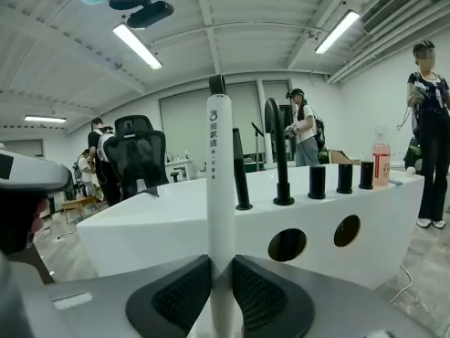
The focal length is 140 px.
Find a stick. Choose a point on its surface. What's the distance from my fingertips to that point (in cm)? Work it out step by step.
Where the fingertips would meet: at (214, 249), depth ≈ 10.7 cm
Stick: at (219, 187), depth ≈ 10.4 cm
Ahead = object depth − fingertip depth = 10.4 − 10.7 = -0.3 cm
Right of the fingertips ≈ 0.4 cm
Down from the fingertips ≈ -5.1 cm
Total distance = √(ahead² + right² + down²) = √((-0.3)² + 0.4² + (-5.1)²) = 5.1 cm
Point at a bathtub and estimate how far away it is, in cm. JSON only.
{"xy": [322, 222], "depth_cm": 29.7}
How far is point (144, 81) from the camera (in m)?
2.54
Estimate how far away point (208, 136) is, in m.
0.11
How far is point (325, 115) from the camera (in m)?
2.83
